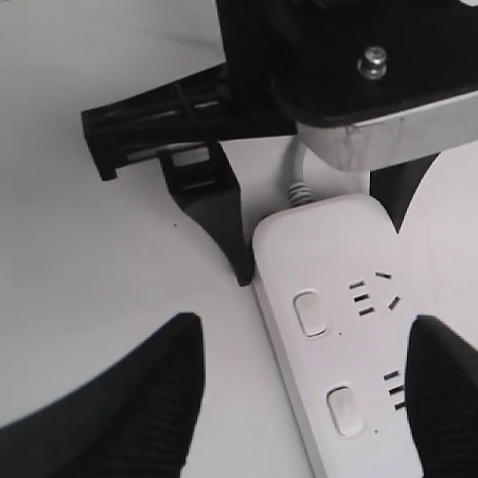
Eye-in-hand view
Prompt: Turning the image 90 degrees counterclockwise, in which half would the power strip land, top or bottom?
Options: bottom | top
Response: top

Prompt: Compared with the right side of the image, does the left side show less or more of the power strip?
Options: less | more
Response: less

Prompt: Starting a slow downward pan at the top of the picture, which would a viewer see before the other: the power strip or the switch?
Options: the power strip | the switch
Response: the power strip

